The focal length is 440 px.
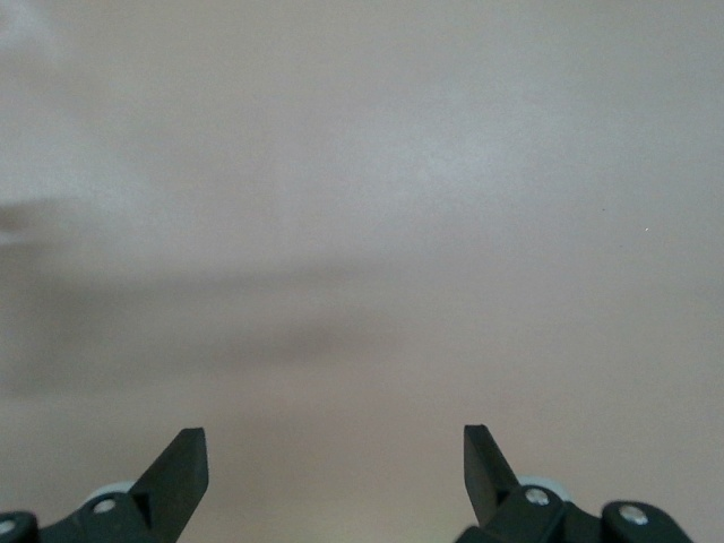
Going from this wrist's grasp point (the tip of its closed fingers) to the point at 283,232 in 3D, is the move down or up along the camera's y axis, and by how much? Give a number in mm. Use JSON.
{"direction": "up", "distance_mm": 117}

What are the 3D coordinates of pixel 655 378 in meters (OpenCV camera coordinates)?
(0.419, 0.152, 0.625)

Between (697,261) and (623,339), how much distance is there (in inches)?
5.67

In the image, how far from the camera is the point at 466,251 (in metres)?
0.606

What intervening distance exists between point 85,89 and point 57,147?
90 mm

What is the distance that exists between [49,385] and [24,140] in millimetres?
358

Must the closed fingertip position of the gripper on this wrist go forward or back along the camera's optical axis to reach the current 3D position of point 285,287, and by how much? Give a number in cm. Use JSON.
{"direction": "forward", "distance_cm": 45.9}

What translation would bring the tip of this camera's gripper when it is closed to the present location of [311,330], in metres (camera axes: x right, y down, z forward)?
(-0.066, 0.023, 0.467)

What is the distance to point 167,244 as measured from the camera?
619mm

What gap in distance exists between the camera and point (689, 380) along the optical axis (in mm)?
624

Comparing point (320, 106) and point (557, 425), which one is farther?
point (557, 425)

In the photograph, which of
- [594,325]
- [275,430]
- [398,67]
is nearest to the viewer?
[398,67]

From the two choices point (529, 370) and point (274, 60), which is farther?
point (529, 370)

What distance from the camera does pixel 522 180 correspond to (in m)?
0.589

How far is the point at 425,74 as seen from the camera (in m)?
0.571

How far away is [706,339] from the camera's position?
24.17 inches

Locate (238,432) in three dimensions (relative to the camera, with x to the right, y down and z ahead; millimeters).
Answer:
(-192, 241, 660)

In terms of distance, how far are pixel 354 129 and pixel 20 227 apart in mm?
497

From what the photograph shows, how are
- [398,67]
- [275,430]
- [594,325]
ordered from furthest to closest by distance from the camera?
[275,430]
[594,325]
[398,67]

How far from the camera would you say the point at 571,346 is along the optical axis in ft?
2.041

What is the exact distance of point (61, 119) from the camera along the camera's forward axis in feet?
1.953

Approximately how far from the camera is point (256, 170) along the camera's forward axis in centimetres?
59.8

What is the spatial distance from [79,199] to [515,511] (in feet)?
2.270

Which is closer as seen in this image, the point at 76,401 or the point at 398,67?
the point at 398,67

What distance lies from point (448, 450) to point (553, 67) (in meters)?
0.555

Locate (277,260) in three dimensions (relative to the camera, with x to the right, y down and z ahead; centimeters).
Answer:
(-12.3, -1.8, 61.7)

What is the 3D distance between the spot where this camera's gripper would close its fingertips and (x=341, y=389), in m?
0.493
